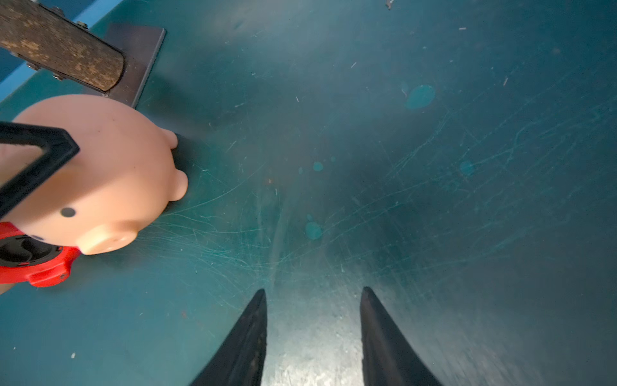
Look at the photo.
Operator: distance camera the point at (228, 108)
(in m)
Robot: 0.218 m
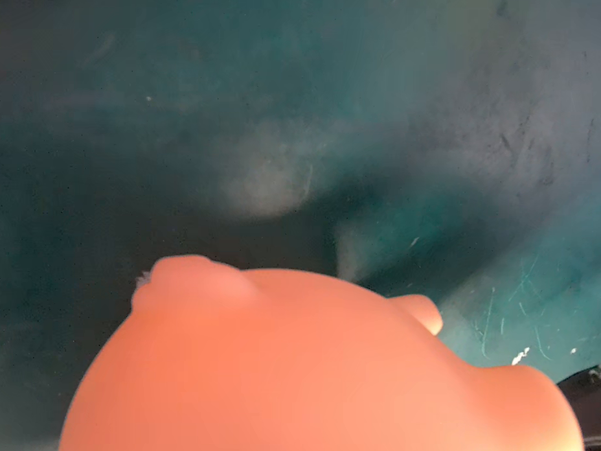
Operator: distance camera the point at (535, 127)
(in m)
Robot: 0.183 m
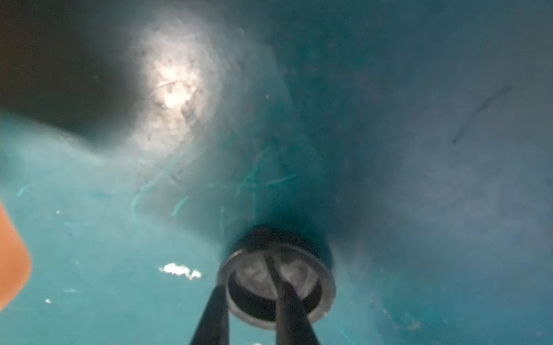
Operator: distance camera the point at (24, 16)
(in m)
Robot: 0.071 m
